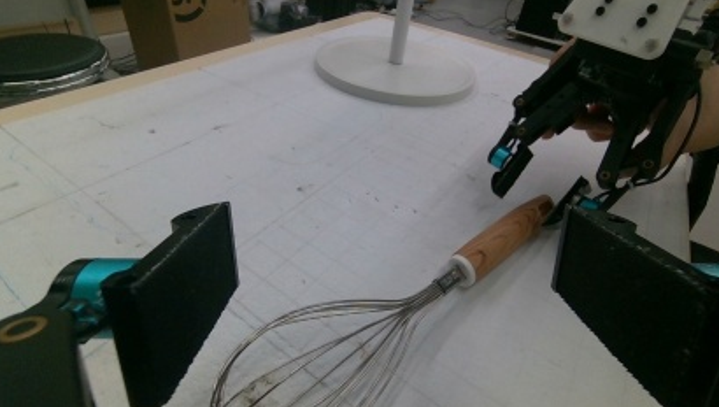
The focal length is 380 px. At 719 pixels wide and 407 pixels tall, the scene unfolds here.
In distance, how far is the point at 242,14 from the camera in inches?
73.94

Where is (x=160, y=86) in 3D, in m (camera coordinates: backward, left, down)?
(-0.405, 0.213, -0.125)

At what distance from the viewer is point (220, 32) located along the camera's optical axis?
1790 mm

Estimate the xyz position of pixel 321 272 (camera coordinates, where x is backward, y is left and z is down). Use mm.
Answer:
(-233, 23, 42)

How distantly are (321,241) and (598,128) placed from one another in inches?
8.96

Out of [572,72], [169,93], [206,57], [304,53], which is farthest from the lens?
[304,53]

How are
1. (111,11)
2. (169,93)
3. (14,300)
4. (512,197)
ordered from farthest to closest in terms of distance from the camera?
(111,11) > (169,93) > (512,197) > (14,300)

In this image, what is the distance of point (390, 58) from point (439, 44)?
0.173 meters

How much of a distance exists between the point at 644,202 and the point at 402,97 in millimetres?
250

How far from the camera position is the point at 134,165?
29.5 centimetres

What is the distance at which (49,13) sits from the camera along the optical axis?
55.52 inches

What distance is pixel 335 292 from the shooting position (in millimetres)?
222

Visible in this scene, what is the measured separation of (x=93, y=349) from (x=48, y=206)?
128 millimetres

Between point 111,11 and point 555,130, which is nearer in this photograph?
point 555,130

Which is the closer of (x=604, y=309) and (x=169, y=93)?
(x=604, y=309)

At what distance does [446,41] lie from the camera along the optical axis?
0.643 m

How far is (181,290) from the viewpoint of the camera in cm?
7.3

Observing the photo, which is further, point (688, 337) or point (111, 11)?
point (111, 11)

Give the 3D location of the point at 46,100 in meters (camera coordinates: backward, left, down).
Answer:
(-0.359, 0.298, -0.098)

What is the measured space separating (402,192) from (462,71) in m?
0.275

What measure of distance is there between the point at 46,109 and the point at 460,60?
0.480 meters

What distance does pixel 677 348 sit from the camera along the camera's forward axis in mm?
63

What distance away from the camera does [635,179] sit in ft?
0.760
